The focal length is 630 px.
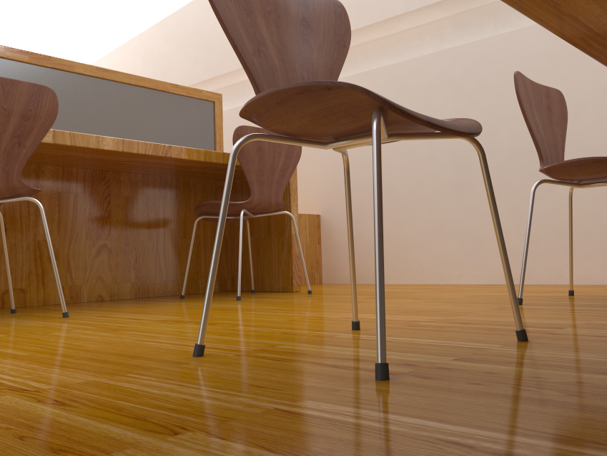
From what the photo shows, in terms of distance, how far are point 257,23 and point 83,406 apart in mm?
734

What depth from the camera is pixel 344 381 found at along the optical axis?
768mm

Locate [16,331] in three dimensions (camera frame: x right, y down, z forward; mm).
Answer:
(-685, 246, 1524)

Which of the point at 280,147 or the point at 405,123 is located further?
the point at 280,147

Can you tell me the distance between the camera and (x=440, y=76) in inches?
129

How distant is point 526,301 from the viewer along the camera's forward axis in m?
1.92

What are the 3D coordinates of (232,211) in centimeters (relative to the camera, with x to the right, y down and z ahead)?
(-29, -7, 261)

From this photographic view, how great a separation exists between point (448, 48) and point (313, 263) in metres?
1.42

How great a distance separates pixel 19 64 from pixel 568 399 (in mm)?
2507

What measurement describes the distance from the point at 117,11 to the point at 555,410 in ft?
19.0

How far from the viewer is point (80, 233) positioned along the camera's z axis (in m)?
2.65

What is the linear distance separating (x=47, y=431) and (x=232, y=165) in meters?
0.56

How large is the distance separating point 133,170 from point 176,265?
0.51 meters

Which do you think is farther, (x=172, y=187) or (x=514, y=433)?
(x=172, y=187)

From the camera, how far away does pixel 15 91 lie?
1.81 metres

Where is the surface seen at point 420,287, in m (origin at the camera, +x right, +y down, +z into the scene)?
(0.55, 0.28, 2.99)

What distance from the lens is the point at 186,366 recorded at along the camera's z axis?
3.03 feet

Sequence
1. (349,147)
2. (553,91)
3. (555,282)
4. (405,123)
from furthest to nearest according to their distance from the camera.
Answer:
(555,282)
(553,91)
(349,147)
(405,123)

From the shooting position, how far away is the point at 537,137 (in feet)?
6.20

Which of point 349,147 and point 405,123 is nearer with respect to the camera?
point 405,123

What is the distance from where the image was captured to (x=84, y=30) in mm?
6048

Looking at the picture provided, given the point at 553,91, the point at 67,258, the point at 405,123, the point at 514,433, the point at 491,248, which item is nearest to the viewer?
the point at 514,433

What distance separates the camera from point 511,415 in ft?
1.91
